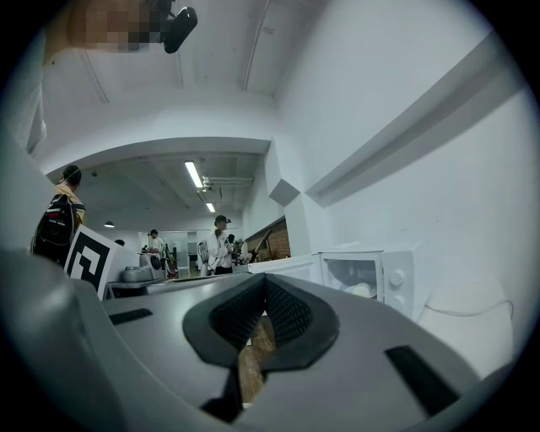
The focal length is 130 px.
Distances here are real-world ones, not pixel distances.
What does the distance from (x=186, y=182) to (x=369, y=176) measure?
489.0cm

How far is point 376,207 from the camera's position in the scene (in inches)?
23.96

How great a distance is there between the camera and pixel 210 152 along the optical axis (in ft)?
8.149

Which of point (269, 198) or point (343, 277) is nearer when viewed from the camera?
point (343, 277)

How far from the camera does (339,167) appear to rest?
71.2 centimetres

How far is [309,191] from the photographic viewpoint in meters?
1.062

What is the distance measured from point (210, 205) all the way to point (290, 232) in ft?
15.503

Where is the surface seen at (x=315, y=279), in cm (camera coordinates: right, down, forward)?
(23.6, 34.1, 58.4)

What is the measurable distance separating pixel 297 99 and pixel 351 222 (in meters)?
1.235

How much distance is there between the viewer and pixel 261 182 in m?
2.643

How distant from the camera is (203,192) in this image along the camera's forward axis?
3929 mm

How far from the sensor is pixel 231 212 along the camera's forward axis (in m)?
5.625

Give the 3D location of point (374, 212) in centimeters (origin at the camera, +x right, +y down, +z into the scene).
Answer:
(61.6, -0.4, 62.5)

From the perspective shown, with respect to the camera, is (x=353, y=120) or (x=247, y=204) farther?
(x=247, y=204)

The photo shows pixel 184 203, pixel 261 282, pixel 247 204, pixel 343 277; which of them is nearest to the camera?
pixel 261 282

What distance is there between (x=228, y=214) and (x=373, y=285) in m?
5.632

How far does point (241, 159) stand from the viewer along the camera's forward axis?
9.836 feet
